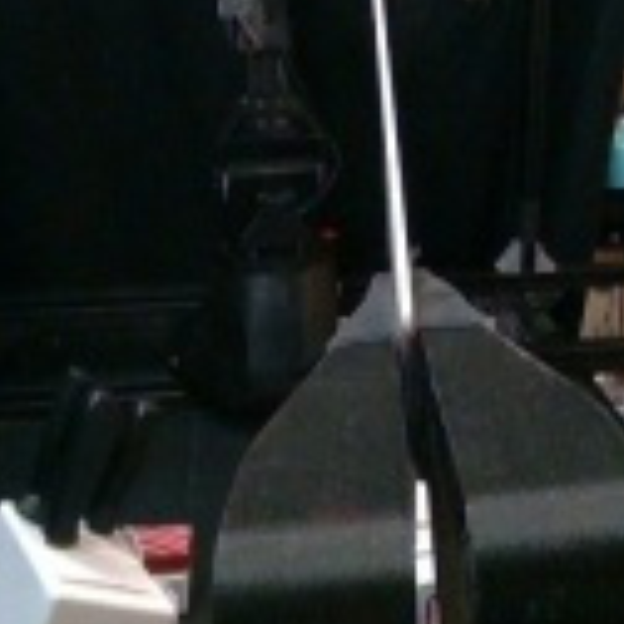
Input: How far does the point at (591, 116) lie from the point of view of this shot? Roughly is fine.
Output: 809 millimeters.
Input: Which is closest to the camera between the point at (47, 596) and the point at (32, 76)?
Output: The point at (47, 596).
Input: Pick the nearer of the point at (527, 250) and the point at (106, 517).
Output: The point at (106, 517).
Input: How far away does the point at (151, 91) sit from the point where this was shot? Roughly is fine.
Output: 788 millimeters.
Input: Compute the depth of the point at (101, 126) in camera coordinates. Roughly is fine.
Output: 793 millimeters.
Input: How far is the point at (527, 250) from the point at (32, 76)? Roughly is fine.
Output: 537 millimeters.
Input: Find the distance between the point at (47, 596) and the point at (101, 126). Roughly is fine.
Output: 544 millimeters.
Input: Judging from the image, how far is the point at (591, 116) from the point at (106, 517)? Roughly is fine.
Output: 636 millimeters.
